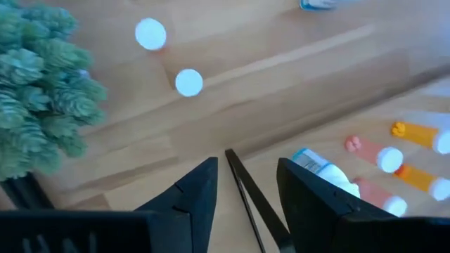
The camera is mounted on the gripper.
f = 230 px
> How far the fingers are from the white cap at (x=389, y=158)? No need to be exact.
Something like 21 centimetres.
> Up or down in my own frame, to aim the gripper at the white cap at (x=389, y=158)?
You'd move down.
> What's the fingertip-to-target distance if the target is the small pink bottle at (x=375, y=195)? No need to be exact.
Estimated at 27 centimetres.
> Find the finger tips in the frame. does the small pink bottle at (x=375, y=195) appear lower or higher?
In the frame, the small pink bottle at (x=375, y=195) appears lower than the finger tips.
